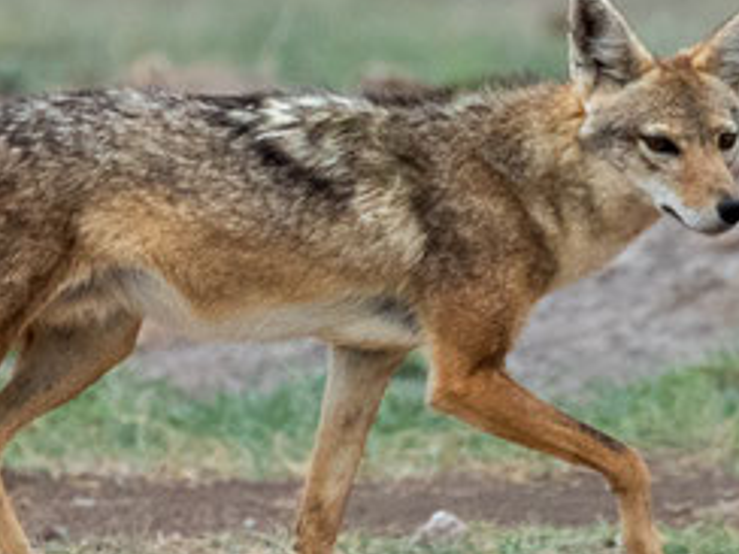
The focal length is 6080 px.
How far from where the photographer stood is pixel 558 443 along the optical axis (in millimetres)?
16948

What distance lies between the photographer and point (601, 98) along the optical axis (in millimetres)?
17283

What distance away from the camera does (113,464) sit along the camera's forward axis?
21.7 metres

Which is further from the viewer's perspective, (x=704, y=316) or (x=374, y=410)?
(x=704, y=316)

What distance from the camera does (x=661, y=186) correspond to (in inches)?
666

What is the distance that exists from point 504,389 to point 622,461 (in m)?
0.49

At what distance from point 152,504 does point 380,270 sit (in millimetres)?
3757

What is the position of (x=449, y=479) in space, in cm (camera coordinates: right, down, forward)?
(29, 72, 2160)

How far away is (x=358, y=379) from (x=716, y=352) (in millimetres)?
6124

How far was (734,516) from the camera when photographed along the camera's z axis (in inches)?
802

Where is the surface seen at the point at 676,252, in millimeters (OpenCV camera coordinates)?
(1317, -104, 26027)

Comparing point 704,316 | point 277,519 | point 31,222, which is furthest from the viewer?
point 704,316

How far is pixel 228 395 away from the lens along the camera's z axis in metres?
23.4

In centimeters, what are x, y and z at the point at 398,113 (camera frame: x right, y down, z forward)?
(8, -48, 1774)

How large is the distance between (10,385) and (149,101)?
109cm

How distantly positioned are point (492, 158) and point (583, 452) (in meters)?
1.04

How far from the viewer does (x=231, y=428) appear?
2269 centimetres

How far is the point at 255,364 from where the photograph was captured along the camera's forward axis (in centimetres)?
2447

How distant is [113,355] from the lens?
58.5 ft

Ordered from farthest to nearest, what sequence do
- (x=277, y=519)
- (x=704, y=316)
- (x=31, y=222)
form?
(x=704, y=316), (x=277, y=519), (x=31, y=222)

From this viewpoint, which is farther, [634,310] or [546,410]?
[634,310]

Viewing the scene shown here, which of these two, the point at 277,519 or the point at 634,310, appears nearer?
the point at 277,519

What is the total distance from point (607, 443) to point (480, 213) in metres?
0.82
